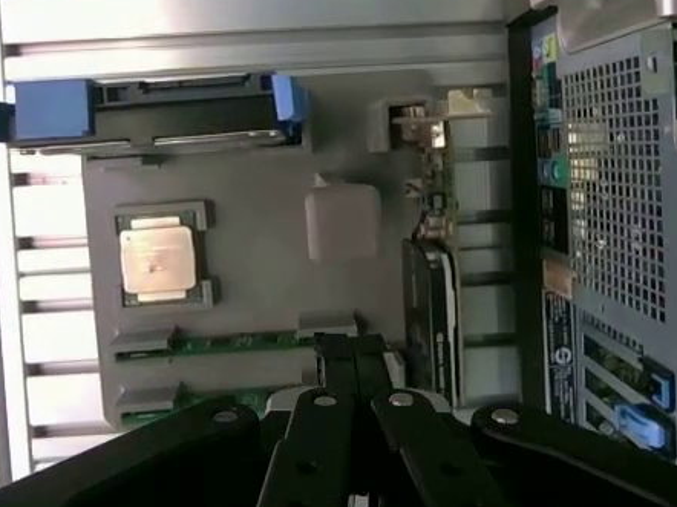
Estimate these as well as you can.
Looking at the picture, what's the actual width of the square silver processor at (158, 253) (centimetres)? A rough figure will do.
roughly 4 centimeters
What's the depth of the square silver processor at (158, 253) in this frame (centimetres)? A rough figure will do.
roughly 36 centimeters
